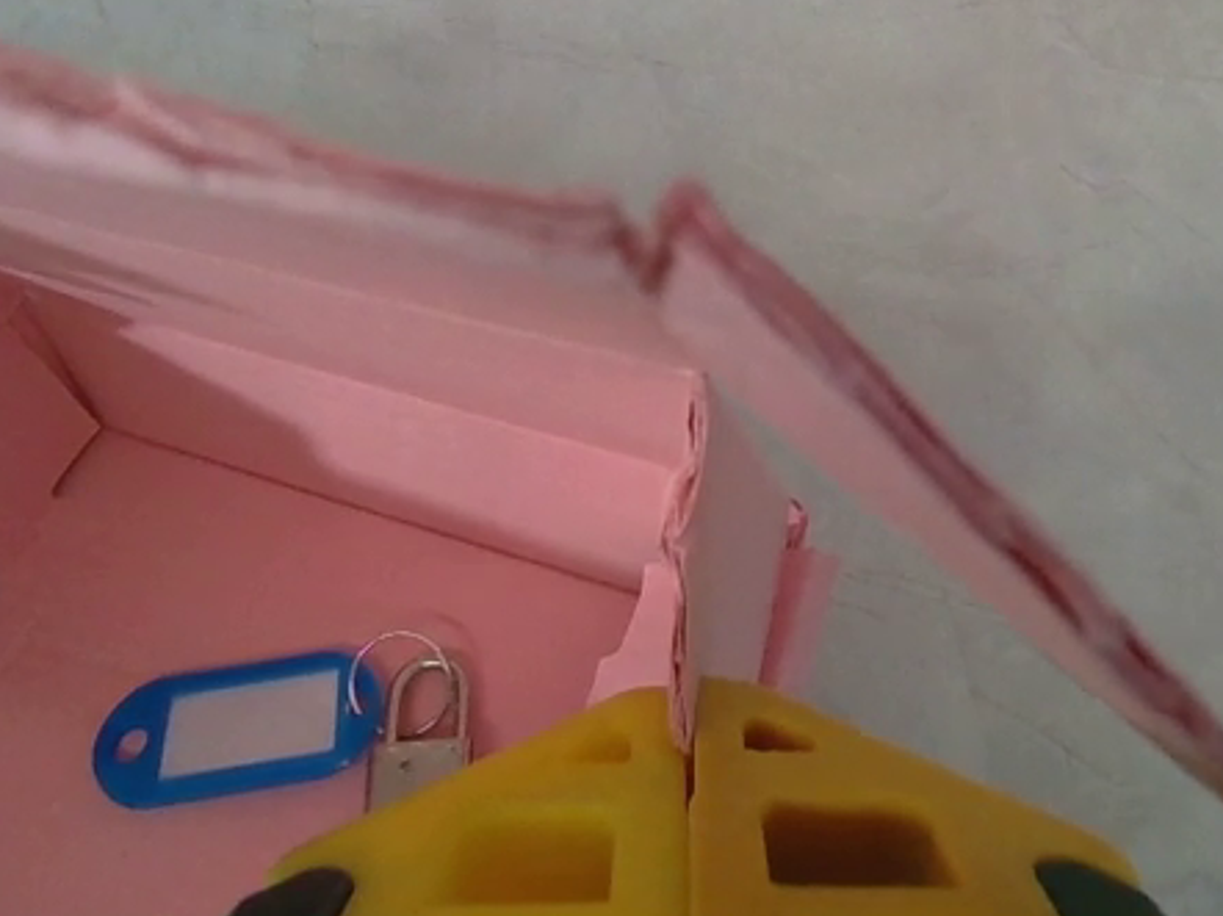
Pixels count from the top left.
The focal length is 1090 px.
Does the blue key tag measure under 4 centimeters across?
[A] Yes [B] No
[A] Yes
Which side of the paper box at (175, 386) is the small padlock on in the image, left or right?
[A] right [B] left
[A] right
To get the blue key tag over to the small padlock, would it have to go right or left in the image?
[A] left [B] right
[B] right
Moving the paper box at (175, 386) toward the blue key tag: up or down, as seen in the picture?
[A] up [B] down
[B] down
Considering only the image's vertical axis, to reach the paper box at (175, 386), which way does the small padlock need to move?
[A] down [B] up
[B] up
